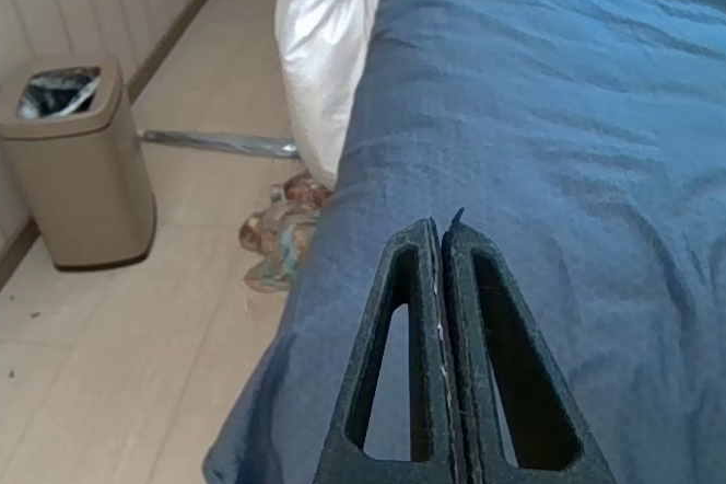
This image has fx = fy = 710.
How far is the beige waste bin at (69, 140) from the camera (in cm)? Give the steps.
Physical span ≈ 30.6 cm
Opposite edges: (48, 58), (101, 266)
Span in the image = √((101 - 48)² + (266 - 58)²) = 215 px
Distance = focal length × physical span / span in the image = 710 × 30.6 / 215 = 101.1 cm
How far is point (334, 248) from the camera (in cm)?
39.0
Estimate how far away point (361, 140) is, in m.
0.47
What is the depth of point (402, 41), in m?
0.54
